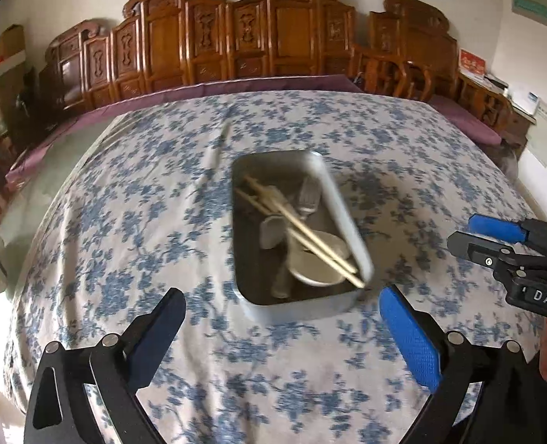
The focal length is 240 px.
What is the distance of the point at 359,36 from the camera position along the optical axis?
1014mm

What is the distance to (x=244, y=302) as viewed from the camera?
184 mm

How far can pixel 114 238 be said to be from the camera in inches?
11.31

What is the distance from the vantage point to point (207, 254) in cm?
27.4

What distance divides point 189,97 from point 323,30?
805 millimetres

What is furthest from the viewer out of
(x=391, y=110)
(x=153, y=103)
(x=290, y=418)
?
(x=153, y=103)

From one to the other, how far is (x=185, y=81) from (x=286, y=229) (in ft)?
4.085

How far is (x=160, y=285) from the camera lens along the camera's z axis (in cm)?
24.5

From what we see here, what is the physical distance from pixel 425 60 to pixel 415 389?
168.8cm

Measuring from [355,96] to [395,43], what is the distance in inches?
35.79

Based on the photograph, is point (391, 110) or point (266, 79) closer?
point (391, 110)

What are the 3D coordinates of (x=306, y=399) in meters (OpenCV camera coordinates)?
(0.027, 0.157, 0.169)

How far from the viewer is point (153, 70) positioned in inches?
40.36

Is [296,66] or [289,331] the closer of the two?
[289,331]

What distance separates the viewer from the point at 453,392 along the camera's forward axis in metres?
0.040

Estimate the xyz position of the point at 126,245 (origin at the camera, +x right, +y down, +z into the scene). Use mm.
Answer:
(-199, 31, 280)

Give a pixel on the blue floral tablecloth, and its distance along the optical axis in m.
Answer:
[127, 228], 0.299 m

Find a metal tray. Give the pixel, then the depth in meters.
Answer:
[342, 205], 0.252 meters

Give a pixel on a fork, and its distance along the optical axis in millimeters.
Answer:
(310,197), 323 millimeters

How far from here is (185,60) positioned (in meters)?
1.018
